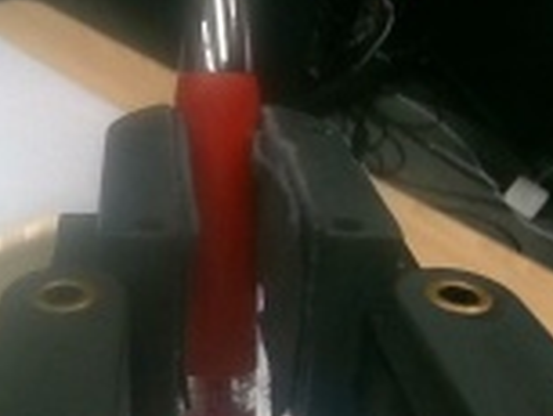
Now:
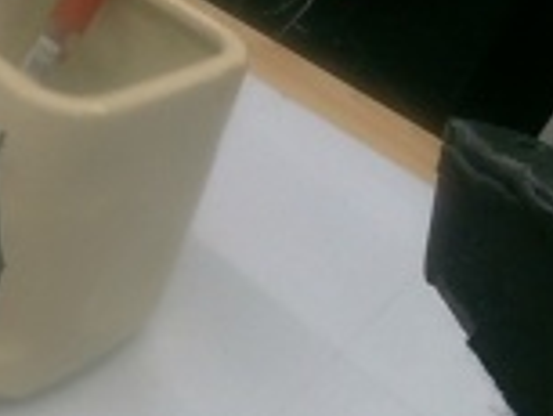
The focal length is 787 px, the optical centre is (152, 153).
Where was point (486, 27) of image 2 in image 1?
out of view
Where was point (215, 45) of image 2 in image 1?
hidden
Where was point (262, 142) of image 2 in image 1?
hidden
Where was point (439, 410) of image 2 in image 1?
out of view
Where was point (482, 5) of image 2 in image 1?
out of view
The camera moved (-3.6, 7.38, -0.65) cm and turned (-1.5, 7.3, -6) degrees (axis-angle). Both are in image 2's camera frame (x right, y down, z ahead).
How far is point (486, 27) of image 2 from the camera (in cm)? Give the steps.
Same point in image 1: out of view, so can't triangulate
Depth ≈ 158.7 cm
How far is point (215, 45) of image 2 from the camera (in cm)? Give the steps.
Same point in image 1: hidden, so can't triangulate
Depth ≈ 22.6 cm
